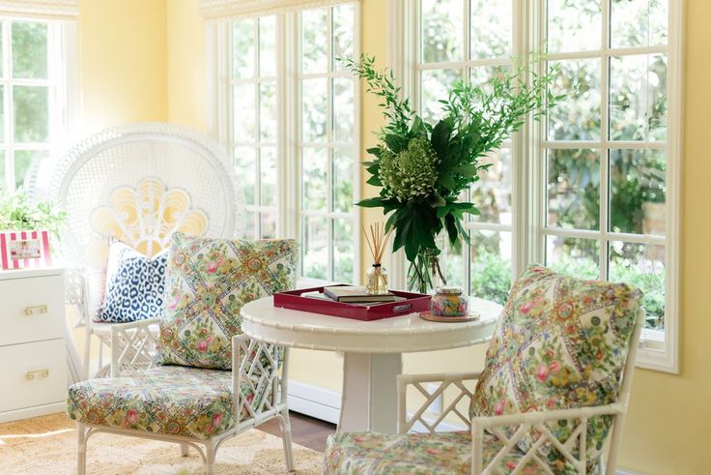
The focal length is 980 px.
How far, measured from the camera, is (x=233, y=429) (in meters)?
3.37

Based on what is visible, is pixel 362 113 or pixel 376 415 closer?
pixel 376 415

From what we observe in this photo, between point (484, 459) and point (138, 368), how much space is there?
8.96 feet

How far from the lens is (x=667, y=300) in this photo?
11.0ft

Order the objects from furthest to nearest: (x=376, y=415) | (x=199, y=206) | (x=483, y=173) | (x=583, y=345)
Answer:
(x=199, y=206) → (x=483, y=173) → (x=376, y=415) → (x=583, y=345)

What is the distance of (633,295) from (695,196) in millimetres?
863

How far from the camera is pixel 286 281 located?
374 centimetres

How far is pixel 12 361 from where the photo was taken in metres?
4.61

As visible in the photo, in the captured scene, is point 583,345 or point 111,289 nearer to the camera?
point 583,345

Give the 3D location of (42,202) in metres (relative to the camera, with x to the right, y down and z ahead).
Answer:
(-1.52, -0.17, 4.76)

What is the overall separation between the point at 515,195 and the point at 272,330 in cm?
133

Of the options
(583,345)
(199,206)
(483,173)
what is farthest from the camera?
(199,206)

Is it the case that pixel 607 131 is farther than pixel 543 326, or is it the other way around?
pixel 607 131

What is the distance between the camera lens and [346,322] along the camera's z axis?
3.00 metres

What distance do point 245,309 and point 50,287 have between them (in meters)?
1.83

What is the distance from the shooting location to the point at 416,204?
3385 mm

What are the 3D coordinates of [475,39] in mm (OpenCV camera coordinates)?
(501, -824, 4082)

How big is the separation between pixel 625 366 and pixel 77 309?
119 inches

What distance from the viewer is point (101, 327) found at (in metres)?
4.65

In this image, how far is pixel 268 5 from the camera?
4898 mm

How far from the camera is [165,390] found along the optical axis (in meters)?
3.37

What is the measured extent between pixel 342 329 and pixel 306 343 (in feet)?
0.41

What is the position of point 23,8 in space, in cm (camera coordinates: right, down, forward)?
(-169, -117, 500)
